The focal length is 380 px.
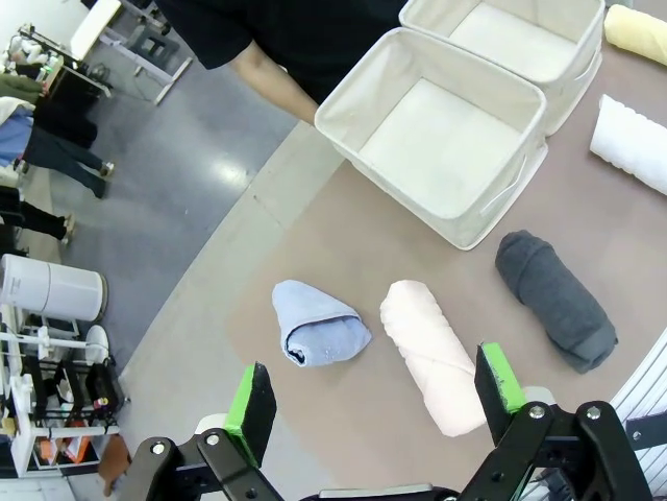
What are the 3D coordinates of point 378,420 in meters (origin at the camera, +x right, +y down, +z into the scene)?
(0.071, 0.255, 0.546)

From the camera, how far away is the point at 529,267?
0.426 m

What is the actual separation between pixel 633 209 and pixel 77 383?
2.692m

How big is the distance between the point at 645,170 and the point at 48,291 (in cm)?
294.1

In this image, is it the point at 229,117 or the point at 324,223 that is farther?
the point at 229,117

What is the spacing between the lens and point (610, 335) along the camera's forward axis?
0.363m

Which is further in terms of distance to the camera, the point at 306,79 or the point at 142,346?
the point at 142,346

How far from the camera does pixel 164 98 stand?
2.724 meters

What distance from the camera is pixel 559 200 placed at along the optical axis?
1.584 feet

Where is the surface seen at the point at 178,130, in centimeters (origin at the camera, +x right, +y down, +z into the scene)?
(-111.8, -90.2, 248.3)

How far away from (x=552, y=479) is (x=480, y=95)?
634mm

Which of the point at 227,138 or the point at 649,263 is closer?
the point at 649,263

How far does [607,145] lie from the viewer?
0.409 meters

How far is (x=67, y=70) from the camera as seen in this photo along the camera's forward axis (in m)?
3.223

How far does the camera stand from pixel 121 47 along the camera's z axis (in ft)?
7.251

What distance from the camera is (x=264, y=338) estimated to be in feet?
2.226

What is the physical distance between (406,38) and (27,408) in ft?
8.245

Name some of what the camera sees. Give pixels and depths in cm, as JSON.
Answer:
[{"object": "cluttered rack", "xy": [47, 407], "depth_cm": 174.6}]
